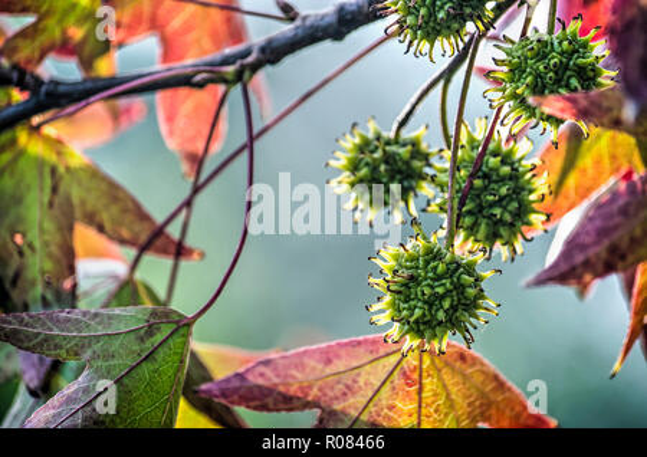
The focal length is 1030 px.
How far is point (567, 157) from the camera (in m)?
0.261
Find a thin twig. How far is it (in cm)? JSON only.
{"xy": [240, 151], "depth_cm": 28.0}
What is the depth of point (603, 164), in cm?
25.5
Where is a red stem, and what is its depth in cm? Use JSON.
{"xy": [246, 209], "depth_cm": 24.7}
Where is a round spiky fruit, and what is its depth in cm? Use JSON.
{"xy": [493, 193], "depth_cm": 25.1}
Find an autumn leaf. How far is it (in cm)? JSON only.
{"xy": [378, 387], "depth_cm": 25.7}
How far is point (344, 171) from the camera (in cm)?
27.7
